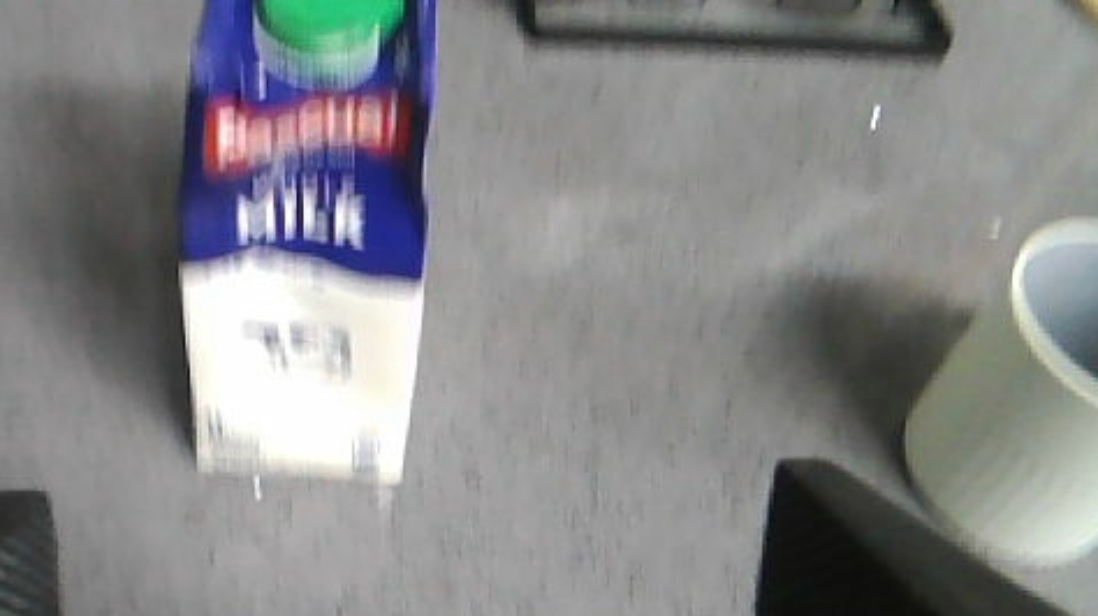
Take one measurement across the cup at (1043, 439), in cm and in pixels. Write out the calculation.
Physical span ≈ 12.1 cm
Endpoints: (1043, 228), (1043, 561)
Span in pixels = 561 − 228 = 333 px
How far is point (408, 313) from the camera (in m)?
0.348
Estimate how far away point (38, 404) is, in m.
0.422
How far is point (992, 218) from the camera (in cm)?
54.3
